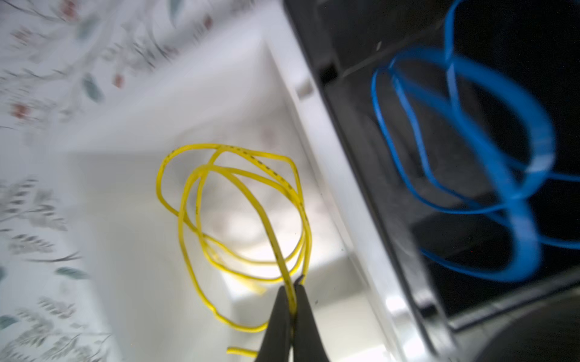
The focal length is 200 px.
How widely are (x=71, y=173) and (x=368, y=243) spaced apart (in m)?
0.13

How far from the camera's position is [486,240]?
13.9 cm

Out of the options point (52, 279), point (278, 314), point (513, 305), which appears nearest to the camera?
point (278, 314)

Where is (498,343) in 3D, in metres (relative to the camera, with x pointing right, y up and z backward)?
(0.149, -0.109, -0.146)

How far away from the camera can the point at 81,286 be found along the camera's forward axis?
0.580 ft

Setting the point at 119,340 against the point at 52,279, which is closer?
the point at 119,340

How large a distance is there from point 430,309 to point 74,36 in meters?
0.30

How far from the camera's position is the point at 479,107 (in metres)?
0.14

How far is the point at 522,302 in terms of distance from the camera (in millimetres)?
104

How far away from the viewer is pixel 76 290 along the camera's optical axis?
0.18 m

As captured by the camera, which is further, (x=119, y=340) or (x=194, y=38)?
(x=194, y=38)

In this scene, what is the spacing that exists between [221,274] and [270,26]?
15.7cm

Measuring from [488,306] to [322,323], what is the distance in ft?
0.31

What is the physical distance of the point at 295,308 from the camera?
0.08 meters

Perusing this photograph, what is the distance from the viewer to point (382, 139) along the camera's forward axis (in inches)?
5.75

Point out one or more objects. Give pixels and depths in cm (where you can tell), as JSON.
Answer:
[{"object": "shallow white tray", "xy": [132, 219], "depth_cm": 10.8}, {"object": "cable", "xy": [239, 175]}]

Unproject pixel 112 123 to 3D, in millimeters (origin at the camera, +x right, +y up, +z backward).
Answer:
(-77, 23, -88)

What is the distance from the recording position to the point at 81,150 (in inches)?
3.64
